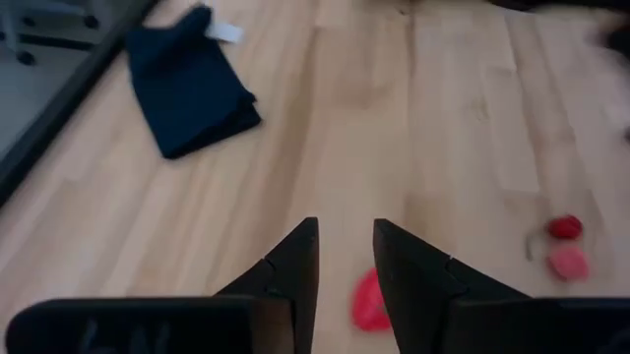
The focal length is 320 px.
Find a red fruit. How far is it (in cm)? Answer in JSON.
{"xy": [371, 301], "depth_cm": 22.8}
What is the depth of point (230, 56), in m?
0.429
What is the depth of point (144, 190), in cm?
31.9
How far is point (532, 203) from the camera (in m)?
0.313
